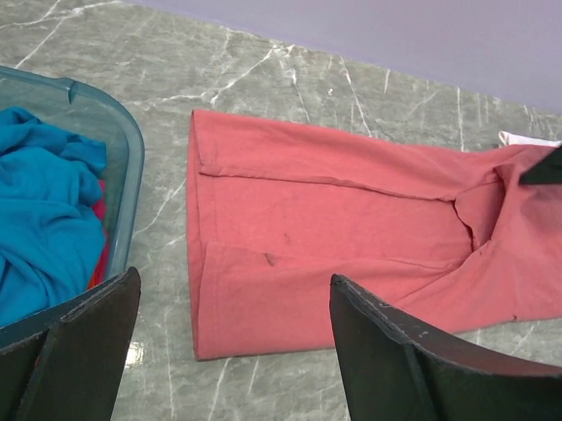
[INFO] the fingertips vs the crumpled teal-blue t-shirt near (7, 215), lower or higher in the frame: lower
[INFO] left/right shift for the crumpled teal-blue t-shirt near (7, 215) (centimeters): 15.9 to the left
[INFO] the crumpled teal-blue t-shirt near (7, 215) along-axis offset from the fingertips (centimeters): 9.0
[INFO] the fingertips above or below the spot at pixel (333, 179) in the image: below
